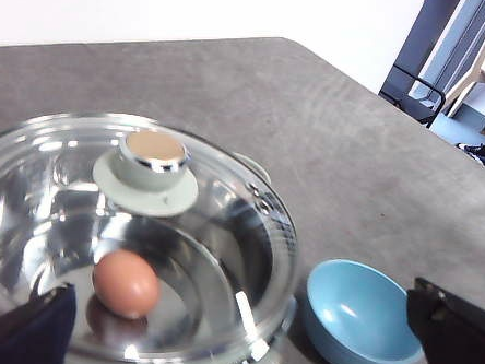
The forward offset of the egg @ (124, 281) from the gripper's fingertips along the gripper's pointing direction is 20.5 centimeters.
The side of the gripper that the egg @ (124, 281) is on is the left.
